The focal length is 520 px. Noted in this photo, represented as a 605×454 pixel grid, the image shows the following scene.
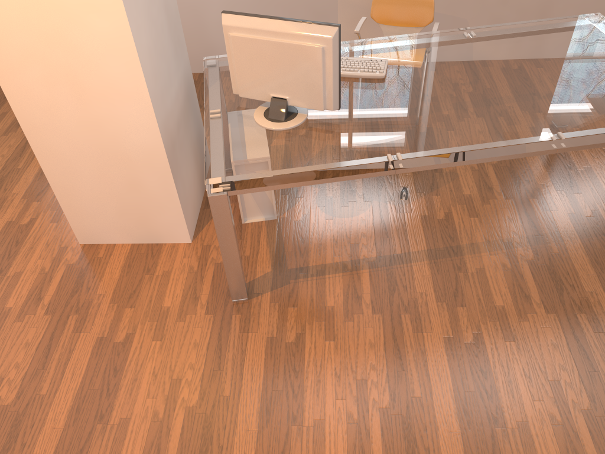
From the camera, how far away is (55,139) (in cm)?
242

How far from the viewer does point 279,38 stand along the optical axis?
213 centimetres

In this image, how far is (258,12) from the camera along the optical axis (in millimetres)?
3901

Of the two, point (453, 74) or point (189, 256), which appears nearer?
point (453, 74)

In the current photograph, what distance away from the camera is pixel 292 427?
2098 millimetres

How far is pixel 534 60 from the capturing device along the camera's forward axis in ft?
8.55

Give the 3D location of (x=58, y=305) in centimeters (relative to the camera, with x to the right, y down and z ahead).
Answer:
(-121, 39, 260)

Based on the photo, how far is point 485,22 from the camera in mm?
3894

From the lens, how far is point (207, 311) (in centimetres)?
253

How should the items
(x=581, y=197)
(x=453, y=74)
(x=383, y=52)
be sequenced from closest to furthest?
(x=453, y=74) < (x=383, y=52) < (x=581, y=197)

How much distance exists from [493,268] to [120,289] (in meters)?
1.88

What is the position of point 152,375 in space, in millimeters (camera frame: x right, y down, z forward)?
(-660, 650, 2300)

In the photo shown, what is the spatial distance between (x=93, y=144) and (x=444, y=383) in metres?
1.89

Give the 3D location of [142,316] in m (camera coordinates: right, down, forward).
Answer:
(-0.77, 0.43, 2.53)

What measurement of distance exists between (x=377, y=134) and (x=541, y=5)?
2437 millimetres

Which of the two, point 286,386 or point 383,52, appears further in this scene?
point 383,52

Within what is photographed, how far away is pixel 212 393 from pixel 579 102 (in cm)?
204

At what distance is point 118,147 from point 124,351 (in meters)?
0.94

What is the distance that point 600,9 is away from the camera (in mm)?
3801

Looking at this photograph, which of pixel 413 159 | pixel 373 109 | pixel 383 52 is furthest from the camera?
pixel 383 52

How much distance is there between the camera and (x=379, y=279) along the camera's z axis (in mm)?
2617

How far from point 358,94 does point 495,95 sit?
0.62 meters

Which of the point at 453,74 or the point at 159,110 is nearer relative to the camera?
the point at 159,110
